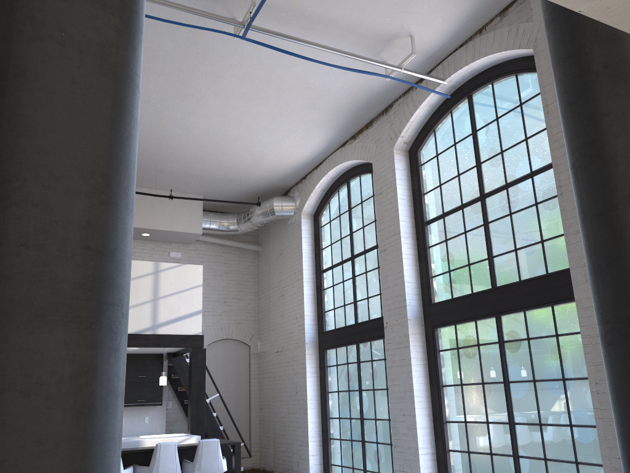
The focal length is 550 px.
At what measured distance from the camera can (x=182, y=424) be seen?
34.5 ft

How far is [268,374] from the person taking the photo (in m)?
11.0

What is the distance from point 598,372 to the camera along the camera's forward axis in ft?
15.1

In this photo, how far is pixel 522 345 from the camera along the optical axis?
18.8 ft

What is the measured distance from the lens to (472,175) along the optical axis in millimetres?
6651

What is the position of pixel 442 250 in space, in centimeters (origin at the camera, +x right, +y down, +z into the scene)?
(164, 7, 703)

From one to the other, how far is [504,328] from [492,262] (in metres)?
0.75

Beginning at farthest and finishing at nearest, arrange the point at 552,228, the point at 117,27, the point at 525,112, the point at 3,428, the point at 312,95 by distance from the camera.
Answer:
1. the point at 312,95
2. the point at 525,112
3. the point at 552,228
4. the point at 117,27
5. the point at 3,428

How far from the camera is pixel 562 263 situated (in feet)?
17.7

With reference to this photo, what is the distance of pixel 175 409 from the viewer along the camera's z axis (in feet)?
34.6

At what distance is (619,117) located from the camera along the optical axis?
3162 millimetres

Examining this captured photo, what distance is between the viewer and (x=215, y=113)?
311 inches

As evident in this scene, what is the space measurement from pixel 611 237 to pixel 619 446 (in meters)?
1.15

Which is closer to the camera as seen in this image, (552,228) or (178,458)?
(552,228)

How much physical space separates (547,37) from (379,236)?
4355mm

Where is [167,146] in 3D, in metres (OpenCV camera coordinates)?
(-2.40, -1.60, 8.89)

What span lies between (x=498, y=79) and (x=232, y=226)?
6.46m

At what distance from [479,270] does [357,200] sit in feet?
10.3

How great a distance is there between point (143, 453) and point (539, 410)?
15.9 ft

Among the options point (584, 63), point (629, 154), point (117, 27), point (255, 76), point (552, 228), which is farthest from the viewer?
point (255, 76)

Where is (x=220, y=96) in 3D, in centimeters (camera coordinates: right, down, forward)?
(-129, -203, 747)

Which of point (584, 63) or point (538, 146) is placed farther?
point (538, 146)

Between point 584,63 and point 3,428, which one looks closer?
point 3,428
